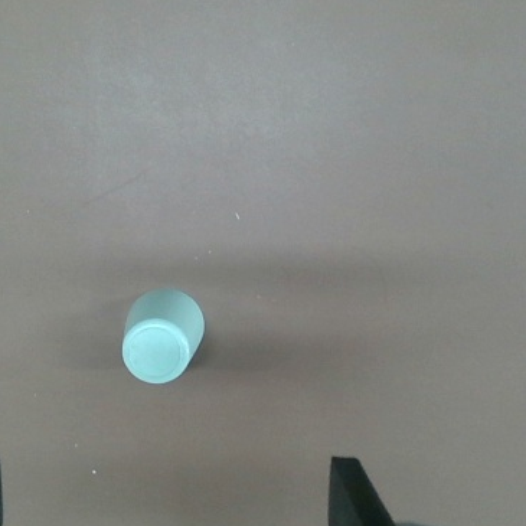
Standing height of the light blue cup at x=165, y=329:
8.6 centimeters.
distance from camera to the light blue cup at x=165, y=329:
45.6 centimeters.
